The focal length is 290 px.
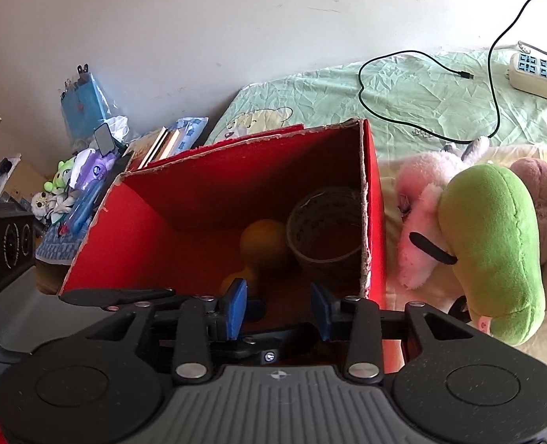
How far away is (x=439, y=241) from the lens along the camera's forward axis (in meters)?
0.196

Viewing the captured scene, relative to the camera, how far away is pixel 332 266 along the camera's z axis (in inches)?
9.32

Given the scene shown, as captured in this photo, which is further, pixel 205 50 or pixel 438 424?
pixel 205 50

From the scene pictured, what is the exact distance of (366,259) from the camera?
145mm

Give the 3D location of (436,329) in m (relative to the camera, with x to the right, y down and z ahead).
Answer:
(0.049, 0.033, 0.075)

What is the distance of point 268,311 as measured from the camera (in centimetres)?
28.7

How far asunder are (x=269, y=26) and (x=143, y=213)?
464 millimetres

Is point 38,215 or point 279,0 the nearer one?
point 279,0

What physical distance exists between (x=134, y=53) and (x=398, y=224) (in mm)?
776

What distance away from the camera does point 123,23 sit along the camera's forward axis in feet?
1.841

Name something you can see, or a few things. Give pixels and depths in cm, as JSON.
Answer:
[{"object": "brown tape roll", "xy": [328, 230], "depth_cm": 31.7}, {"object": "red cardboard box", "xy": [137, 226], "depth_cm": 35.9}, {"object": "orange gourd-shaped toy", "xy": [263, 242], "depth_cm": 28.5}]

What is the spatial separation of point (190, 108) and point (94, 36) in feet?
1.274

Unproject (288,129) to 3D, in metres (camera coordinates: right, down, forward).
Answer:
(0.013, -0.079, 0.243)

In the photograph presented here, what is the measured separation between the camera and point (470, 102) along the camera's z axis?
0.351 meters

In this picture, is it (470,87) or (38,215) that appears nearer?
(470,87)

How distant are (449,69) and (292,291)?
0.464m

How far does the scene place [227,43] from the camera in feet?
1.918

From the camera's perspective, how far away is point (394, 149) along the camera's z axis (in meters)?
0.359
